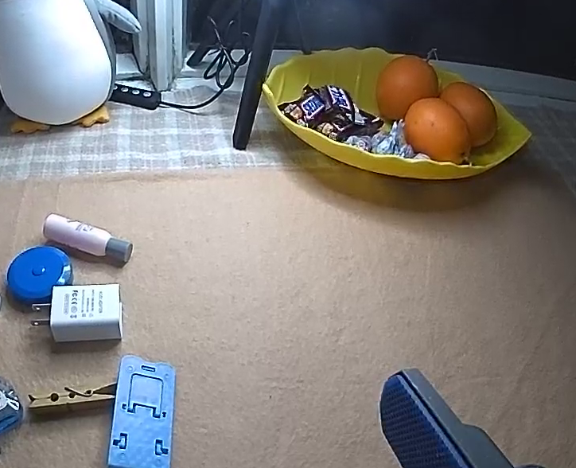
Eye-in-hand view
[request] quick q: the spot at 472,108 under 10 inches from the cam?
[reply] No
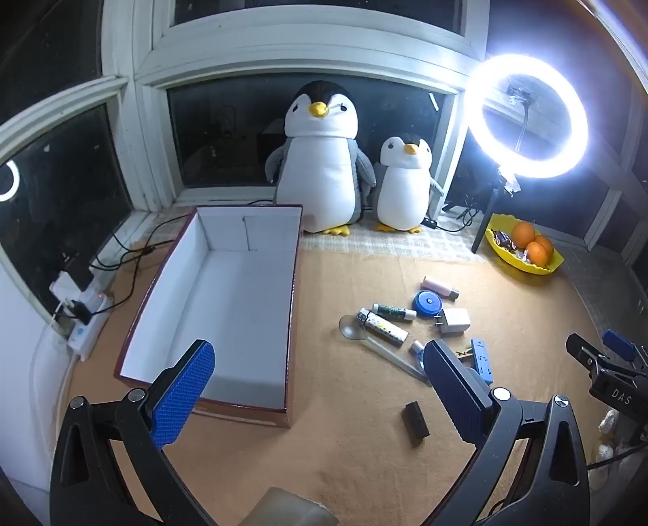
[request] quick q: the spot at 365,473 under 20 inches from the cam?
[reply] Yes
